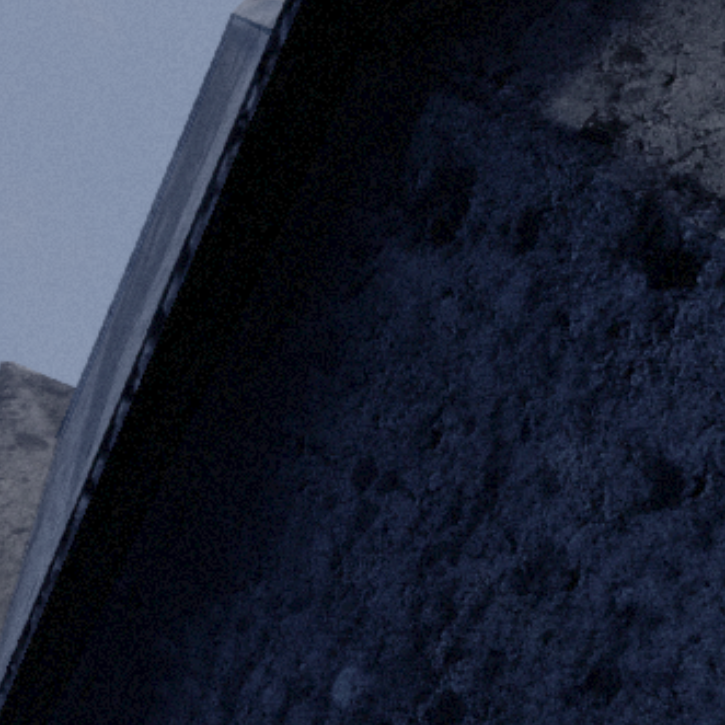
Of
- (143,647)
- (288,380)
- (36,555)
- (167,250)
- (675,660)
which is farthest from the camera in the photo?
(36,555)

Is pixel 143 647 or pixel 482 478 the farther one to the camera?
pixel 143 647

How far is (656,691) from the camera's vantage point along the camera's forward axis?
8.00 feet

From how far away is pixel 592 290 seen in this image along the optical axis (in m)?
2.44

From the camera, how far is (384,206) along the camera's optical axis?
285cm

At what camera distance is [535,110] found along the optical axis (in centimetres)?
258

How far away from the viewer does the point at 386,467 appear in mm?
2939

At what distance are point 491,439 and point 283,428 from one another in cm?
99

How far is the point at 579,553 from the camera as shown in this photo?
8.34 feet

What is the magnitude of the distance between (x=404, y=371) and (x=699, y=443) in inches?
44.9

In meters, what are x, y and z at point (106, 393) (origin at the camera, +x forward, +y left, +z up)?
(5.88, 2.03, -0.22)

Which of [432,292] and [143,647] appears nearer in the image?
[432,292]

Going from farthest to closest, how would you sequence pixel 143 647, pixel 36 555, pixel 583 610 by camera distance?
pixel 36 555, pixel 143 647, pixel 583 610

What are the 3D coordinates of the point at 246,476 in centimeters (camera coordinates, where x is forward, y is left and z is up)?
(333, 52, -51)

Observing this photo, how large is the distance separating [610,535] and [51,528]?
4.97m

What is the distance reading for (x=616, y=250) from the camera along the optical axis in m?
2.38

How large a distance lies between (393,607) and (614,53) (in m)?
2.44

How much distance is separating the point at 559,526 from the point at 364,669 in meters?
1.10

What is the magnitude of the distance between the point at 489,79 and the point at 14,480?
801cm

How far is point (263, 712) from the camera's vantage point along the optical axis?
3.37 metres

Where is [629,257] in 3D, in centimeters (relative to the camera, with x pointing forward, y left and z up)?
(236, -94, 37)

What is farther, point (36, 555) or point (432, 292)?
point (36, 555)

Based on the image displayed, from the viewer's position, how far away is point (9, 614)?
270 inches
